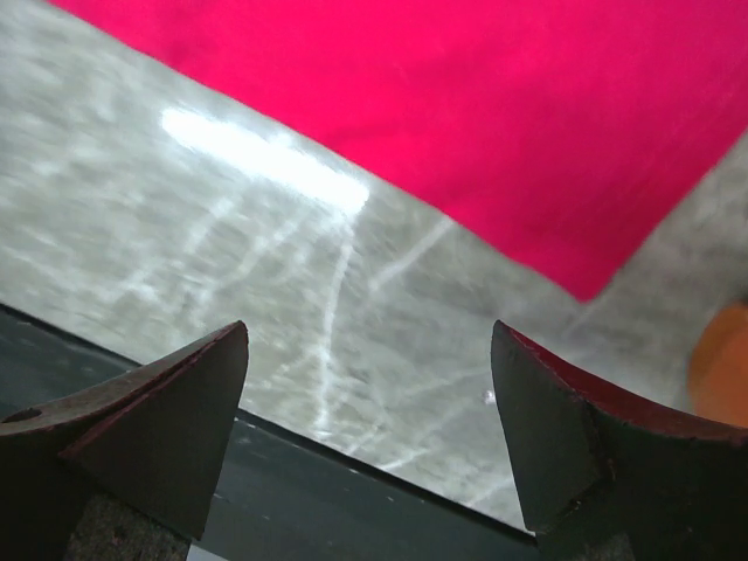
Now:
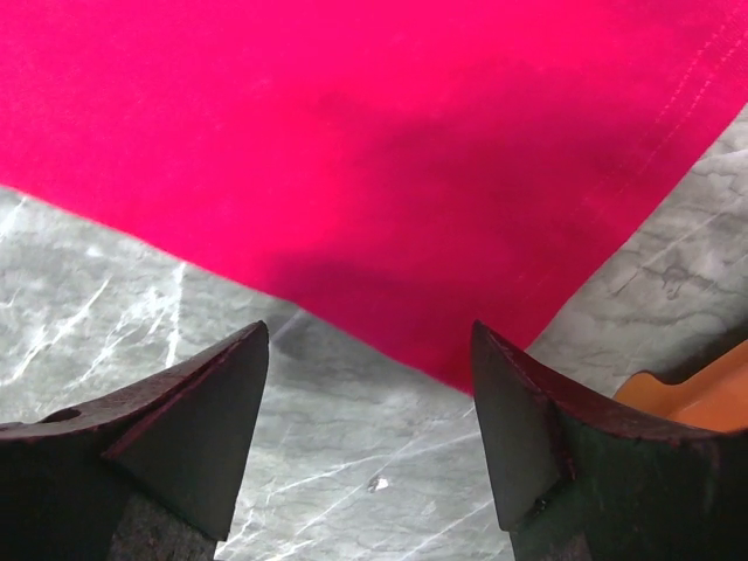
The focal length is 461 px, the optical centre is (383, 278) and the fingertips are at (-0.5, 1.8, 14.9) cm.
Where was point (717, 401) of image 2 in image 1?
out of view
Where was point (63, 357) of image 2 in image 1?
[274, 260]
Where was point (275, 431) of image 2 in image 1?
[410, 335]
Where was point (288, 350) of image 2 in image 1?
[426, 262]
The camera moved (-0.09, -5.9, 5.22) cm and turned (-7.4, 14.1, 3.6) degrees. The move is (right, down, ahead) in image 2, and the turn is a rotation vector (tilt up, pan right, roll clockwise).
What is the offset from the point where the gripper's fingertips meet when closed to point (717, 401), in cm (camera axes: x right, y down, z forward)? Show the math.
Same point in image 1: out of view, so can't triangulate
Depth ≈ 14.0 cm
Right of the camera ≈ 10.3 cm
Down from the camera ≈ 3.8 cm
Offset = (right, down, depth) − fingertips = (10.3, 3.8, 14.0) − (-0.5, 1.8, 14.9) = (10.8, 2.0, -0.9) cm
Between the fingers? no
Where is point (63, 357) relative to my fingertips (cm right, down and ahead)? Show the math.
Same point in image 1: (274, 260)
Lens distortion: small
Without the rotation = (274, 260) rotated by (7.4, -14.1, -3.6) degrees = (138, 206)
Disparity in y = 206 − 357 = -151 px
Pixels from centre = 206 − 278 = -72 px
Depth = (focal length × move down − pixels from centre × move ahead) ÷ disparity = (461 × (-5.9) − (-72) × 5.22) ÷ (-151) = (-2719.9 − (-375.84)) ÷ (-151) = -2344.06 ÷ (-151) = 15.5 cm
Right of the camera = (x − centre x) × depth ÷ focal length = (63 − 383) × 15.5 ÷ 461 = -10.8 cm
Down from the camera = (y − centre y) × depth ÷ focal length = (357 − 278) × 15.5 ÷ 461 = 2.7 cm
Offset = (right, down, depth) − fingertips = (-10.8, 2.7, 15.5) − (-0.5, 1.8, 14.9) = (-10.3, 0.9, 0.6) cm
Between the fingers? no
